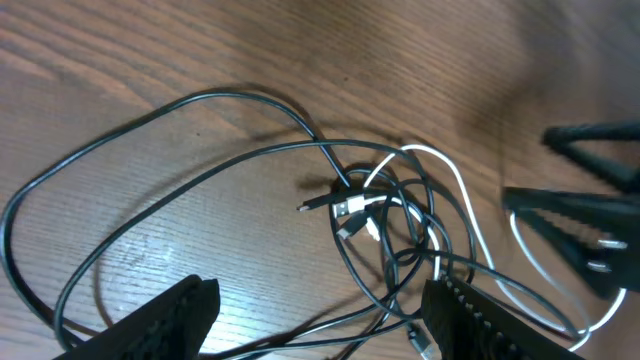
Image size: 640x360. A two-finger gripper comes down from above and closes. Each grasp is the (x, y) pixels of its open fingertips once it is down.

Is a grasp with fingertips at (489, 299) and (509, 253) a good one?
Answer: Yes

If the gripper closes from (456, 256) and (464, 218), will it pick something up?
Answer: No

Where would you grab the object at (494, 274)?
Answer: [[488, 287], [500, 261]]

